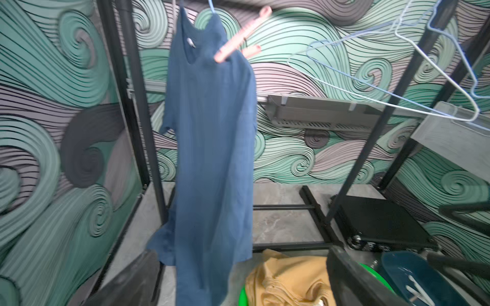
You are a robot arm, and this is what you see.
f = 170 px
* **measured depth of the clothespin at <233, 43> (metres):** 0.188
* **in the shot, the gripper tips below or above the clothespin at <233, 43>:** below
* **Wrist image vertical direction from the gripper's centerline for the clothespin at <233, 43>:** up
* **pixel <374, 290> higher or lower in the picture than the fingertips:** lower
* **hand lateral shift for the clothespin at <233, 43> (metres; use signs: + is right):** -0.009
